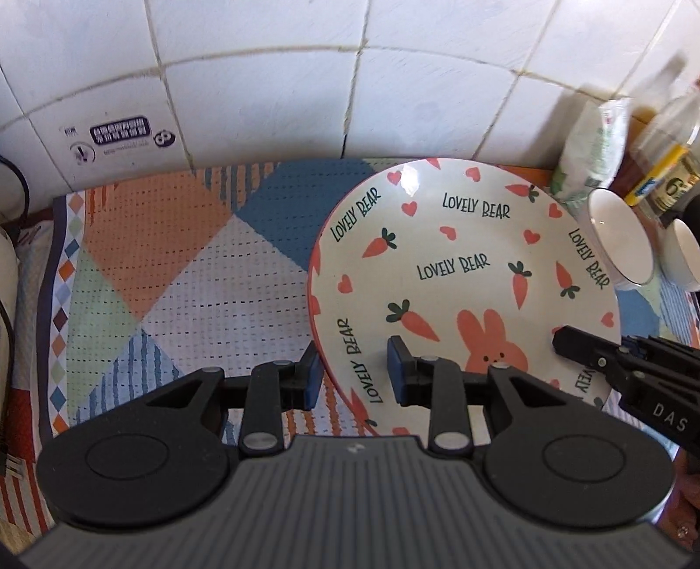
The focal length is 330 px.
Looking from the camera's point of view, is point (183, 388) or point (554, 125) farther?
point (554, 125)

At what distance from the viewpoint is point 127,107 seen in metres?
0.194

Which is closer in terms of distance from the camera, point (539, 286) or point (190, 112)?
point (539, 286)

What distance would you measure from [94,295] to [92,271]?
0.024 metres

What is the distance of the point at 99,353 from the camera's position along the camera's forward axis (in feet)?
0.672

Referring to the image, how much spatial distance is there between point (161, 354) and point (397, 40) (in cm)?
29.8

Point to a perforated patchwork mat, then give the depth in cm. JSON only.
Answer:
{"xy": [184, 263], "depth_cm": 24.7}

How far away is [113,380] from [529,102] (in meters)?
0.455

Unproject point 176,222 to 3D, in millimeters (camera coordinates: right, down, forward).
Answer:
(-157, -46, 258)

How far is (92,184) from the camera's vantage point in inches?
9.79

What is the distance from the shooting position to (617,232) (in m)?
0.289

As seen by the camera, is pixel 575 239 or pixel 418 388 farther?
pixel 575 239

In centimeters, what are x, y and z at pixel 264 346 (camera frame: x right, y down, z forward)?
(-6.6, 5.3, 23.2)

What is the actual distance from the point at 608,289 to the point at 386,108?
22.8 cm

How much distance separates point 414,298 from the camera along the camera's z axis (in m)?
0.183

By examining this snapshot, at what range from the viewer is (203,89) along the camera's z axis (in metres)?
0.206

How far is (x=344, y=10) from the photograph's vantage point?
16.8 centimetres

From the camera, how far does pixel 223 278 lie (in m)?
0.247
